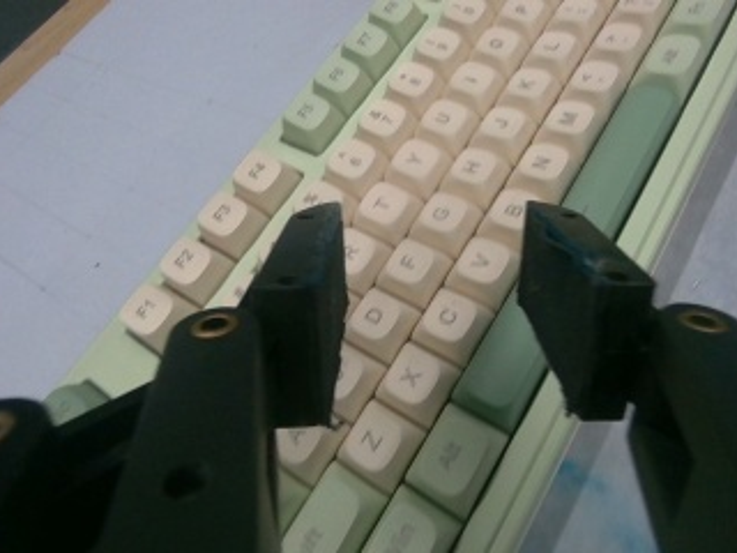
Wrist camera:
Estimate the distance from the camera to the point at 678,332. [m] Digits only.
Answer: 0.070
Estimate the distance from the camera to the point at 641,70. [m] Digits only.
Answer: 0.156
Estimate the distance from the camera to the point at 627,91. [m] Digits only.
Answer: 0.156
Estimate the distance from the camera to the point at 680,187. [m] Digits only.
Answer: 0.141
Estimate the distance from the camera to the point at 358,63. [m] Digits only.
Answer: 0.188
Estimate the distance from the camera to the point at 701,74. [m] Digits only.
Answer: 0.156
